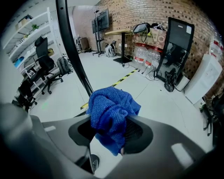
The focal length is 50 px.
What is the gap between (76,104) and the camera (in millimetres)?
541

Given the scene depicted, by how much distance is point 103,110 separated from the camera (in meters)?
0.072

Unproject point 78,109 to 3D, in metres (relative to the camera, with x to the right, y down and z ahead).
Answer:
(-0.353, 0.241, 0.499)

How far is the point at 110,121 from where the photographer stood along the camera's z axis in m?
0.071

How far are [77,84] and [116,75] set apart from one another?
685 millimetres

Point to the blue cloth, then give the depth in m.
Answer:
[111,112], 0.073 m

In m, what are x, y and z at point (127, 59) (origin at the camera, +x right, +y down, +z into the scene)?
(0.453, -0.781, 1.337)

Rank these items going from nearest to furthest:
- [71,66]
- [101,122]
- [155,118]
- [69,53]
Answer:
[101,122], [69,53], [155,118], [71,66]

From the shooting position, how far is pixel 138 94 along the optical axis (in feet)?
1.918

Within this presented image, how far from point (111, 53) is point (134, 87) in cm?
142.7

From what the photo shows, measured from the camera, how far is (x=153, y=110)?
43.1 centimetres

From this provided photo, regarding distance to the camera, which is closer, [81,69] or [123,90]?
[81,69]

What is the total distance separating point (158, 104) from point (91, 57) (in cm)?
224.1

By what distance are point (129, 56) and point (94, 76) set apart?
4.043 ft

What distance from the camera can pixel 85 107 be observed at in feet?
1.683

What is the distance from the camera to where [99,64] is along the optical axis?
122.8 cm

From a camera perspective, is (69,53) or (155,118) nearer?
(69,53)

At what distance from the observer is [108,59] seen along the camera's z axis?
1417 mm
